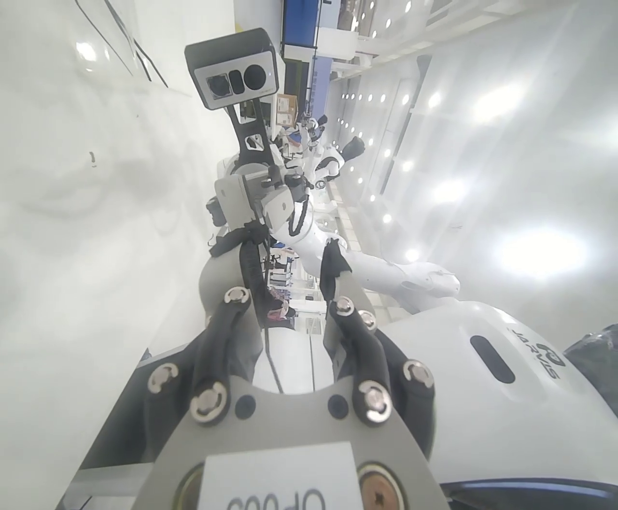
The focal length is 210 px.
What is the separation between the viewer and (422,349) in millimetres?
358

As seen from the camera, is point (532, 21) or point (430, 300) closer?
point (430, 300)

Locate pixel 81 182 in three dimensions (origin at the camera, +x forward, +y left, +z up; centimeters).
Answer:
(16.8, 16.9, 5.6)

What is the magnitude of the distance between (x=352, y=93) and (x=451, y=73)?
2.74 metres

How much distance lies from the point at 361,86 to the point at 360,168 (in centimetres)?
221.5

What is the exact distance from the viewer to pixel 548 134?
10.841 feet

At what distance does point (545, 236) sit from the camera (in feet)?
11.20

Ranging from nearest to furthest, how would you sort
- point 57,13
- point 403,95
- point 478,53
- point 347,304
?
point 347,304 → point 57,13 → point 478,53 → point 403,95

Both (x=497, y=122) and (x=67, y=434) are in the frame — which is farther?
(x=497, y=122)

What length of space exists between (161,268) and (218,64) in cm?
23.3

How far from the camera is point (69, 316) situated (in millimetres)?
168

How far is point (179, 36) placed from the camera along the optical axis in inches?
11.21

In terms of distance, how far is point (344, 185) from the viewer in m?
6.99

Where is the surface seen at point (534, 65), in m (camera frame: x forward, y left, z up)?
(3.255, -3.581, 2.841)

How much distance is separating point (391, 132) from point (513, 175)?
298.6cm

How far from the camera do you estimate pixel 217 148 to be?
45.5 cm

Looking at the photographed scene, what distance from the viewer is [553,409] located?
26.0 cm

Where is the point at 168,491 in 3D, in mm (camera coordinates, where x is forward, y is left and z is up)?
(45, 27, -49)

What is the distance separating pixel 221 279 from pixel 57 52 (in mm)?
197

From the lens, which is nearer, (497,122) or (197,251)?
(197,251)

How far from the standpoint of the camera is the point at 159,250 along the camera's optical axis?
0.901 feet

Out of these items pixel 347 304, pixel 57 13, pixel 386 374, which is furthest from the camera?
pixel 57 13

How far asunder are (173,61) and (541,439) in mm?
641
